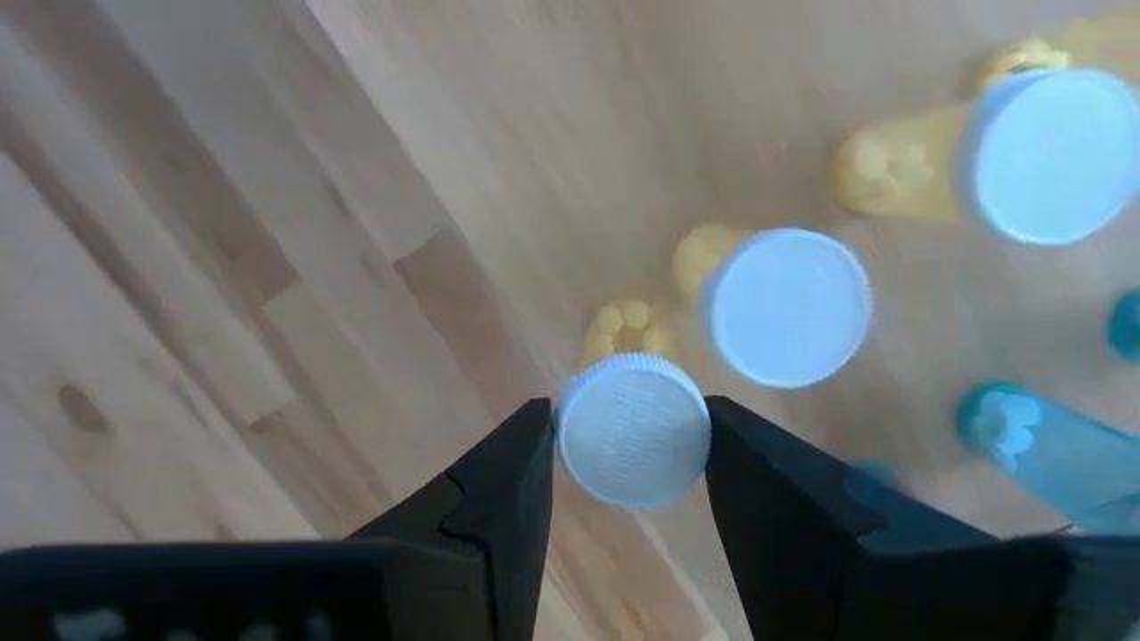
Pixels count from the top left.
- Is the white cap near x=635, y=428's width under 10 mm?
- no
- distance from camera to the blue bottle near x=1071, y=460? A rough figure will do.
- around 132 mm
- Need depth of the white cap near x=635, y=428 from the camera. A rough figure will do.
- around 95 mm
